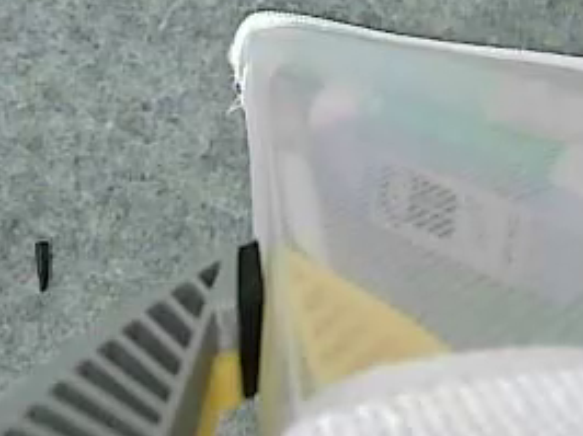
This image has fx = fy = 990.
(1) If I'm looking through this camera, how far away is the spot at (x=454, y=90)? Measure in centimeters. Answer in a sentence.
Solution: The z-distance from the camera to the spot at (x=454, y=90) is 26.2 centimeters.
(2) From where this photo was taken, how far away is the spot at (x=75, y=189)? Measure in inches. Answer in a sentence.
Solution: The distance from the camera to the spot at (x=75, y=189) is 10.1 inches.
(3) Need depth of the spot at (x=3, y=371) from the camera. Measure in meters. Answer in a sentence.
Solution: The camera is separated from the spot at (x=3, y=371) by 0.256 meters.
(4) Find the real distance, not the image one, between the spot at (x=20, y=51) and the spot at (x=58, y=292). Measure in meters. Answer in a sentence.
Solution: Measured in 3D, the distance from the spot at (x=20, y=51) to the spot at (x=58, y=292) is 0.062 meters.
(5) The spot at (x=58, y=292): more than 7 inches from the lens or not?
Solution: Yes.
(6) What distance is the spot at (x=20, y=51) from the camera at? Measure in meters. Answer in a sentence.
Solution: The distance between the lens and the spot at (x=20, y=51) is 0.253 meters.
